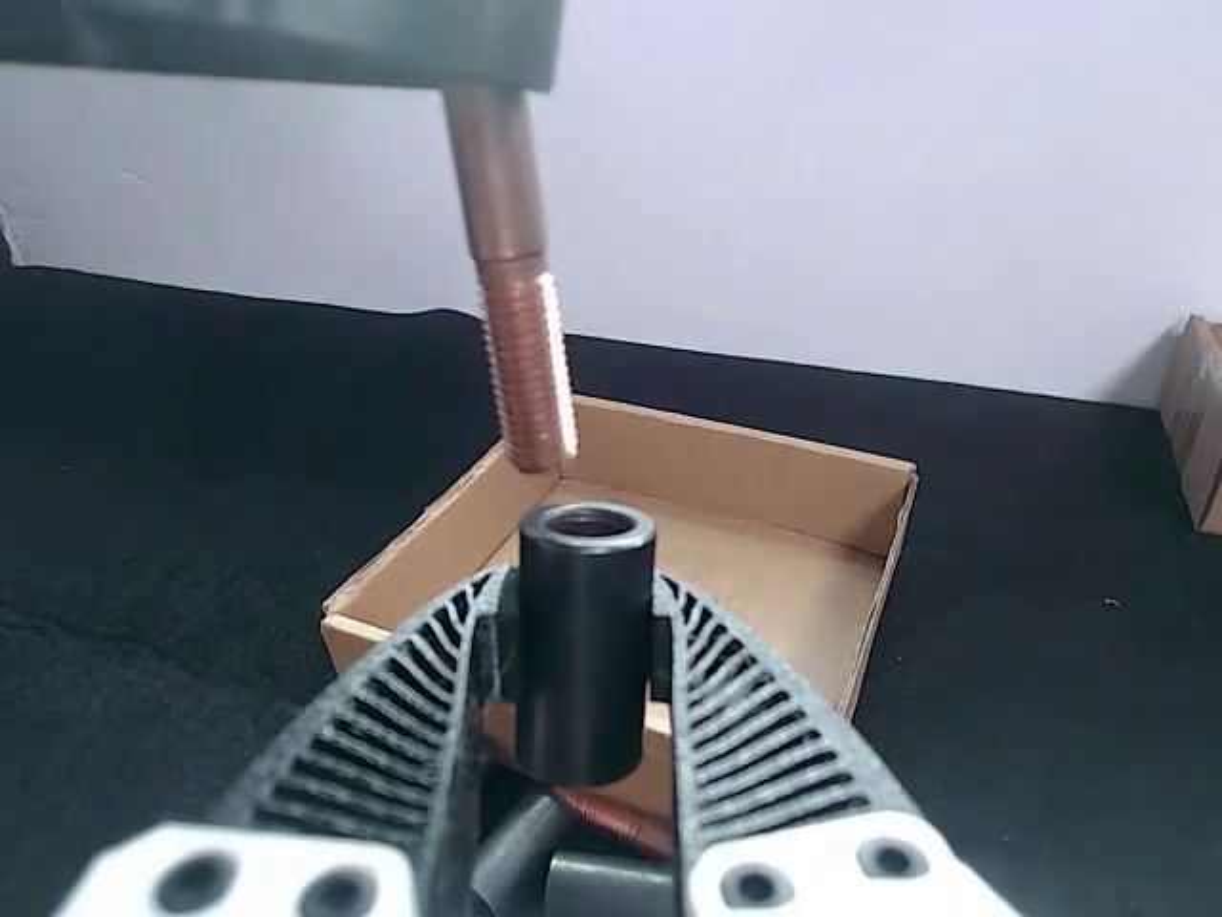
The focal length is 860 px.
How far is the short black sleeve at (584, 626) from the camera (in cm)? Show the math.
Real size ≈ 4.1 cm
Opposite edges: (578, 788), (590, 502)
Size in the image = √((590 − 578)² + (788 − 502)²) = 286 px
Distance = focal length × real size / size in the image = 860 × 4.1 / 286 = 12.3 cm
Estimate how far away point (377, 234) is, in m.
0.552
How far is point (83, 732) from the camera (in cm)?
31.2
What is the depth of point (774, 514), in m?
0.375
